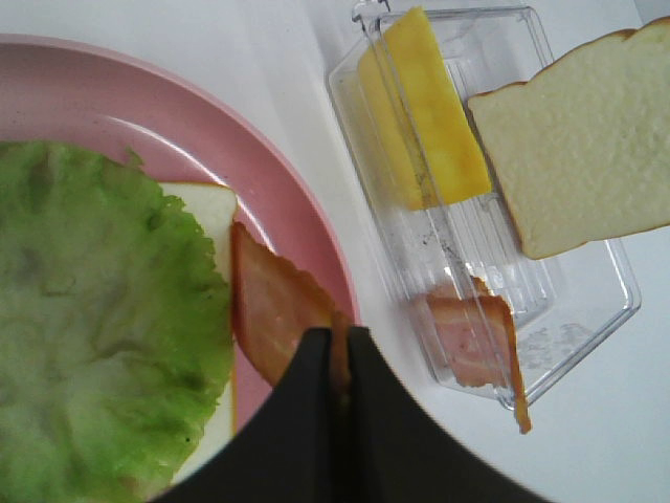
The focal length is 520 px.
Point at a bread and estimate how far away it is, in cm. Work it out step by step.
Pixel: (576, 138)
Edge pixels: (566, 55), (619, 236)
Apparent span = sqrt((619 - 566)**2 + (236 - 55)**2) = 189 px
Physical span ~ 10.0 cm
Depth = focal length * physical span / apparent span = 520 * 10.0 / 189 = 27.5 cm
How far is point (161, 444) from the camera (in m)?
0.166
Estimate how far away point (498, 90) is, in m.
0.309
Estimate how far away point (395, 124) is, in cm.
23.6
